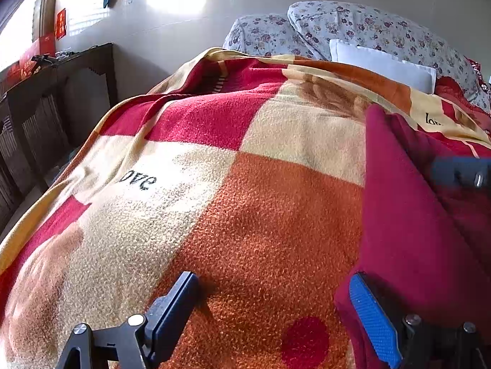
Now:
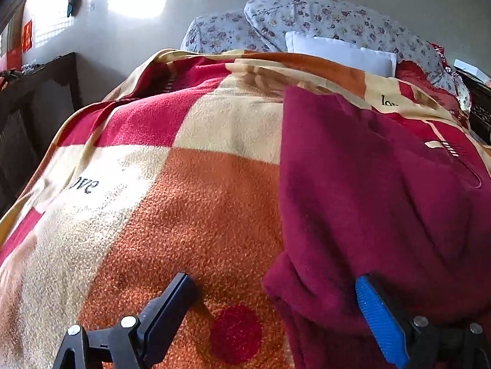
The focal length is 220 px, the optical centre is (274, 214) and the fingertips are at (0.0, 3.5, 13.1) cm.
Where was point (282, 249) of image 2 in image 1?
[351, 264]
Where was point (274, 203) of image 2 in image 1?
[344, 219]
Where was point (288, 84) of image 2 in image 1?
[345, 98]
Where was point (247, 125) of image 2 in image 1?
[317, 138]
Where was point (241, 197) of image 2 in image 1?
[314, 211]
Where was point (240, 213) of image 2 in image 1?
[313, 227]
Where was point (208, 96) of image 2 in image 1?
[272, 102]
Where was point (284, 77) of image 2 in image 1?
[342, 89]
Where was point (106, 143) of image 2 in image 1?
[160, 138]
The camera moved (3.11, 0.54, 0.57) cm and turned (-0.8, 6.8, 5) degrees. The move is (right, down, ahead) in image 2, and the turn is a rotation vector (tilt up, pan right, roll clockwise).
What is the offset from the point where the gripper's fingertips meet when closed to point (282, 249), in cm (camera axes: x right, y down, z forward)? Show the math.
Same point in image 1: (351, 264)
Lens distortion: too large to triangulate
Estimated depth ≈ 13.6 cm
Right of the camera = (x - centre x) * depth / focal length = (282 - 274) * 13.6 / 220 = 0.5 cm
Down from the camera = (y - centre y) * depth / focal length = (249 - 214) * 13.6 / 220 = 2.2 cm
From the fingertips = (right, down, depth) - fingertips = (0.5, 2.2, 13.6) - (0.0, 3.5, 13.1) = (0.5, -1.3, 0.5) cm
If I closed now, would that point be between the fingertips? maybe
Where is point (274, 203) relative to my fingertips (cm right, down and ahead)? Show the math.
Same point in image 1: (344, 219)
Lens distortion: small
With the camera's turn undone = (344, 219) rotated by (0.8, -6.8, -5) degrees = (316, 211)
Shift in x = 316 - 274 = 42 px
Pixels from centre = 316 - 274 = 42 px
Depth = (focal length * move right - pixels from centre * move ahead) / shift = (220 * 3.11 - 42 * 0.57) / 42 = (684.2 - 23.94) / 42 = 660.26 / 42 = 15.7 cm
Right of the camera = (x - centre x) * depth / focal length = (274 - 274) * 15.7 / 220 = 0.0 cm
Down from the camera = (y - centre y) * depth / focal length = (203 - 214) * 15.7 / 220 = -0.8 cm
From the fingertips = (right, down, depth) - fingertips = (0.0, -0.8, 15.7) - (0.0, 3.5, 13.1) = (0.0, -4.3, 2.6) cm
If I closed now, would that point be between the fingertips? no
